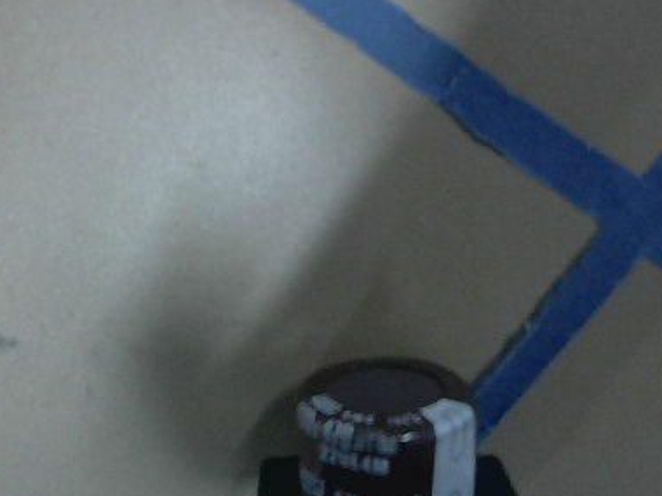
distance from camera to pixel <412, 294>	16.4 cm
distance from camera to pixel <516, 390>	16.8 cm
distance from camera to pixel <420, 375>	15.4 cm
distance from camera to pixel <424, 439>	13.5 cm
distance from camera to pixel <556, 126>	15.3 cm
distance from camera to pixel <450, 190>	15.7 cm
